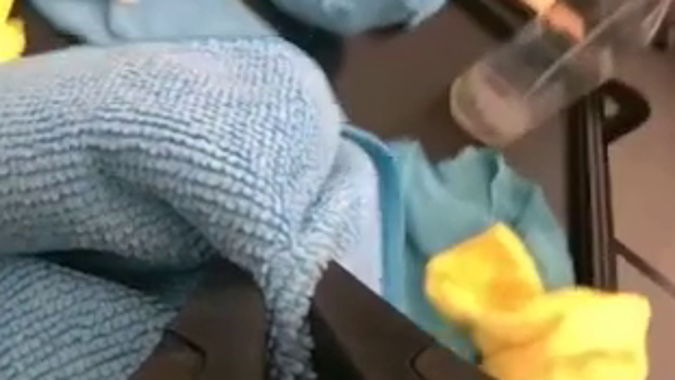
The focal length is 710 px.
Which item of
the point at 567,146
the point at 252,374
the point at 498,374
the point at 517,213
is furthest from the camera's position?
the point at 567,146

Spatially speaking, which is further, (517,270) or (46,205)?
(517,270)

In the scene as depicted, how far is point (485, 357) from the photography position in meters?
0.524

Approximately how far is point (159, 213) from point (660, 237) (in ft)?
9.680

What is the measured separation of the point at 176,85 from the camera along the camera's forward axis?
4.07 inches

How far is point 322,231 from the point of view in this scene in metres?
0.102

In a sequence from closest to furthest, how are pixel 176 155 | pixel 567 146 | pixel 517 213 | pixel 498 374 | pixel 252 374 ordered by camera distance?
1. pixel 252 374
2. pixel 176 155
3. pixel 498 374
4. pixel 517 213
5. pixel 567 146

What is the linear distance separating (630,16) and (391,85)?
0.200 m

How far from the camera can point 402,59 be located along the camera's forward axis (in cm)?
70.6

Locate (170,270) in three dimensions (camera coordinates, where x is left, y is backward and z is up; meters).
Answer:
(0.026, -0.106, -0.012)

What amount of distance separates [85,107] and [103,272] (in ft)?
0.089

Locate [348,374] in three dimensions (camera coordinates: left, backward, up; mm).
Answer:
(-1, -71, -18)

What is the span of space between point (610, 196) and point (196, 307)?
0.764 m

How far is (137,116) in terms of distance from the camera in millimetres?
99

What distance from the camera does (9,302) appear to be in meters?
0.107

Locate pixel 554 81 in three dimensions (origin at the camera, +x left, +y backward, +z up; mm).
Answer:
(-190, -669, 98)

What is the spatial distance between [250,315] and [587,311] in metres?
0.482

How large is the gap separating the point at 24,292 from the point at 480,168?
588 millimetres

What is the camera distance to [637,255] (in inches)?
103.28

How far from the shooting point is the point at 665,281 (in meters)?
2.645

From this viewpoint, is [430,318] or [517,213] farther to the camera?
[517,213]

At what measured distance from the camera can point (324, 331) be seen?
3.14 inches

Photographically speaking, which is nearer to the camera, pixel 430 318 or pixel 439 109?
pixel 430 318
